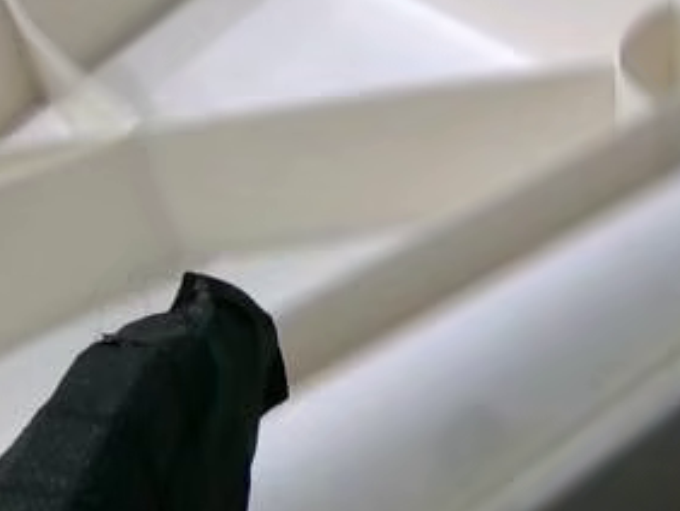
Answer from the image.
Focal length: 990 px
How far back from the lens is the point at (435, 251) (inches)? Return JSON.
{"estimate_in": 6.5}

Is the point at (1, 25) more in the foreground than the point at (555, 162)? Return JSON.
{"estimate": false}

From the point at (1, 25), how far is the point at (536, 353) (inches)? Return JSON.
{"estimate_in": 8.1}

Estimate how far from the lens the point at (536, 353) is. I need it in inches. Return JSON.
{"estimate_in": 5.7}

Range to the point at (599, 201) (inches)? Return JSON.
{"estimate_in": 7.0}

